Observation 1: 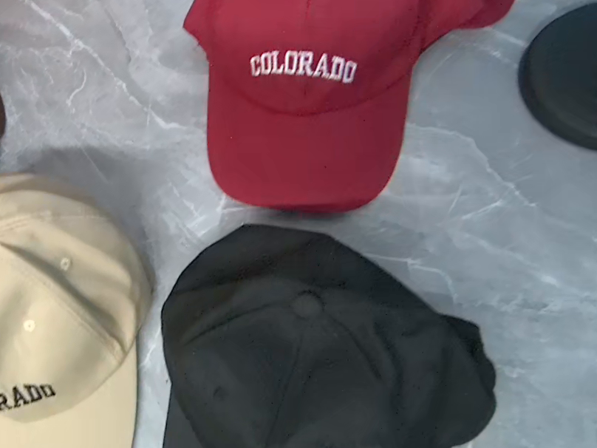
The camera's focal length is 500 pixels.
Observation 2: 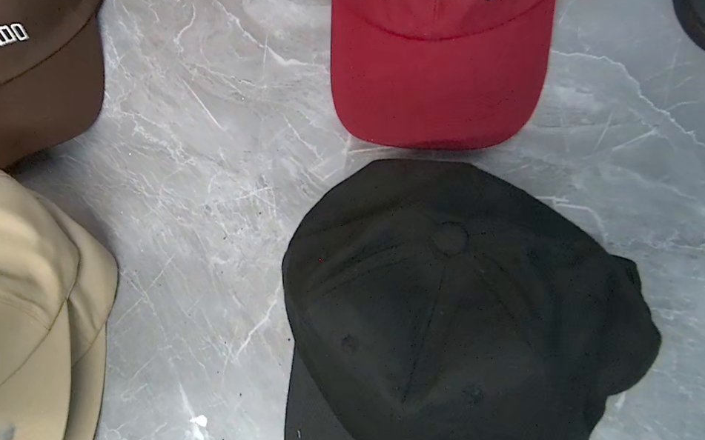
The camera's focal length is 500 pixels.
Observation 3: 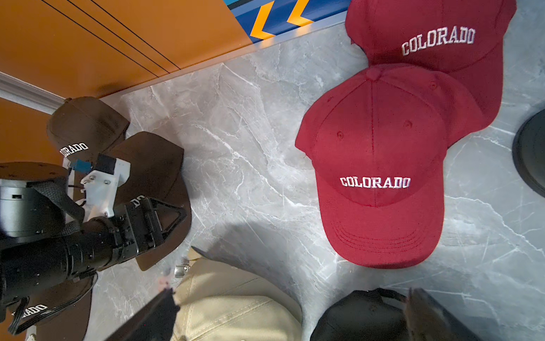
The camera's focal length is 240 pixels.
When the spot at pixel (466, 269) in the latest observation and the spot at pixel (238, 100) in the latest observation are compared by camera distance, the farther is the spot at pixel (238, 100) in the latest observation.
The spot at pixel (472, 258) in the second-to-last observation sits 10.5 inches from the camera.
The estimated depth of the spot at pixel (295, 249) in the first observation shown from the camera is 13.8 inches.
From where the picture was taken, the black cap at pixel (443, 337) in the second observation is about 10.2 inches away.
